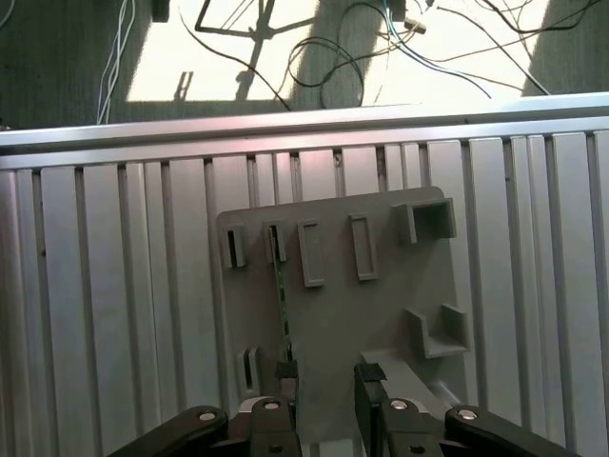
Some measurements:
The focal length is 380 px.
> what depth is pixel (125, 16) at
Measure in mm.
Approx. 1175 millimeters
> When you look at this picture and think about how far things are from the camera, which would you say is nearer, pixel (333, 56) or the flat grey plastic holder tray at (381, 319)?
The flat grey plastic holder tray at (381, 319)
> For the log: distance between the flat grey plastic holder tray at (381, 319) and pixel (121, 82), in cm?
Approx. 119.1 centimeters
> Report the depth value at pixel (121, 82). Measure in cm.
Approx. 117.5 centimeters
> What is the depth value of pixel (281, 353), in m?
Approx. 0.332 meters
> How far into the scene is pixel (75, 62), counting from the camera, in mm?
Approx. 1174 millimeters
